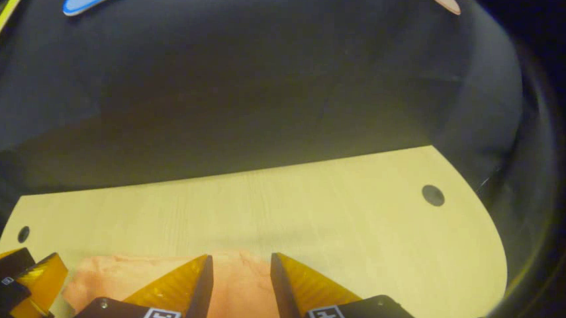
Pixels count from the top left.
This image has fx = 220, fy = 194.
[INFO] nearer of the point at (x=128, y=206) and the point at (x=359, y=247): The point at (x=359, y=247).
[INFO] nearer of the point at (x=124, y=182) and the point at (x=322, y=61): The point at (x=322, y=61).
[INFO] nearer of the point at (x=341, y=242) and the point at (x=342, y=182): The point at (x=341, y=242).
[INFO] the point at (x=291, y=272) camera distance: 11.5 cm.
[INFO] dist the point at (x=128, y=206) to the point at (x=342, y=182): 41.5 cm.
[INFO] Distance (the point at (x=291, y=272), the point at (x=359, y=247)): 19.6 cm.
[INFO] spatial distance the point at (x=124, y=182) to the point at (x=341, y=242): 43.6 cm.
